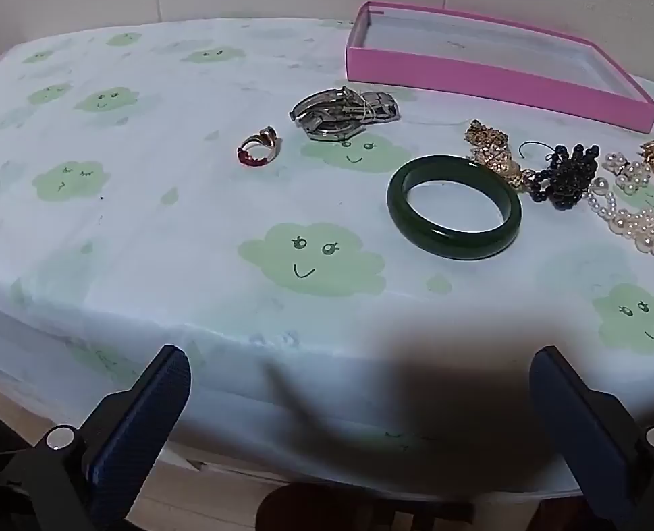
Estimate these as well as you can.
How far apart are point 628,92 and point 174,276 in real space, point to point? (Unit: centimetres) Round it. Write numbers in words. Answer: forty-five centimetres
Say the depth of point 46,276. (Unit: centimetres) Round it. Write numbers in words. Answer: eighteen centimetres
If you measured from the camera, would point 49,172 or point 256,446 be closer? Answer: point 256,446
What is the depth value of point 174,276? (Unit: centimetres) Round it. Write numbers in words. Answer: eighteen centimetres
